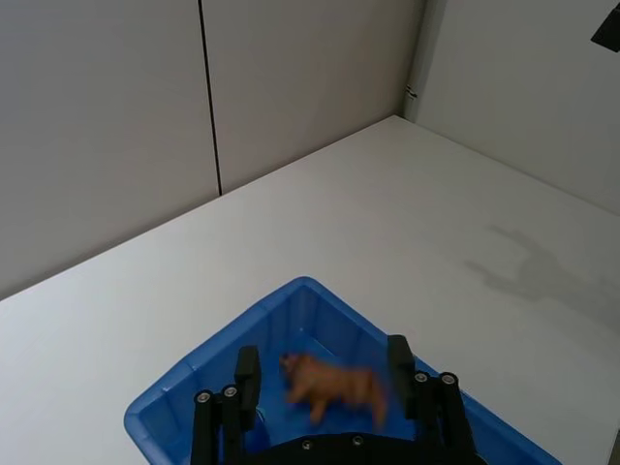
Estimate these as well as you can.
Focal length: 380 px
Q: What's the distance from my viewpoint to the point at (326, 101)? Roughly is fine.
A: 61 cm
Q: Give the depth of the point at (151, 31) relative to the camera. Roughly is fine.
A: 37 cm
Q: Looking from the camera, how much further away is the point at (372, 72) than the box at (212, 351)? Roughly is fine.
A: 39 cm
Q: depth of the point at (294, 356)
Roughly is fine.
A: 35 cm
Q: Please report the distance between the lens and the point at (480, 304). Roughly is fine.
A: 42 cm
